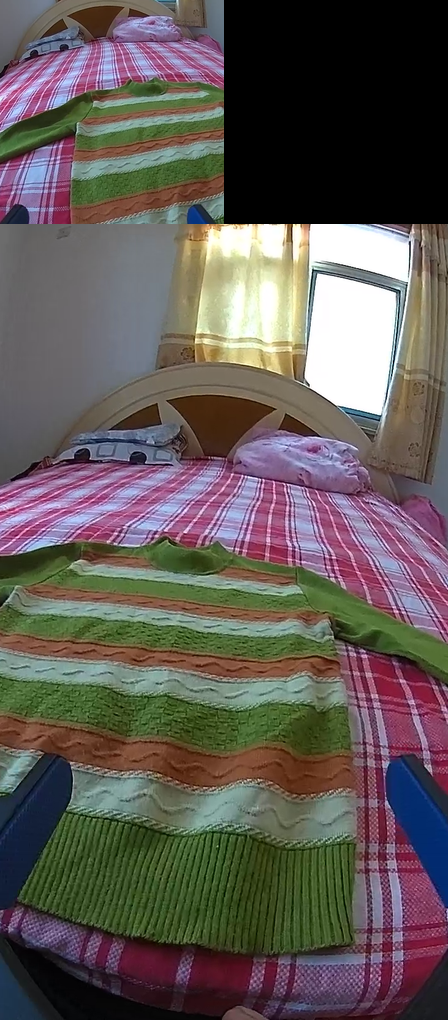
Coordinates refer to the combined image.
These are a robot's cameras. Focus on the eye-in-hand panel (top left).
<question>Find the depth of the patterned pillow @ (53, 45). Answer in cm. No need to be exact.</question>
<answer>160 cm</answer>
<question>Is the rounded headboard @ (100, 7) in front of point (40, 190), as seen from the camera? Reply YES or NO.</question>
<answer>NO</answer>
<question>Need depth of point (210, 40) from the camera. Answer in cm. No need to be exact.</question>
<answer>168 cm</answer>
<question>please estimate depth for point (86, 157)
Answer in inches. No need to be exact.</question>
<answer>14 in</answer>
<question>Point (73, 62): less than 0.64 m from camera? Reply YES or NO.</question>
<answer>NO</answer>
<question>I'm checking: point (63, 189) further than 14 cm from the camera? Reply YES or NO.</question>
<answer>YES</answer>
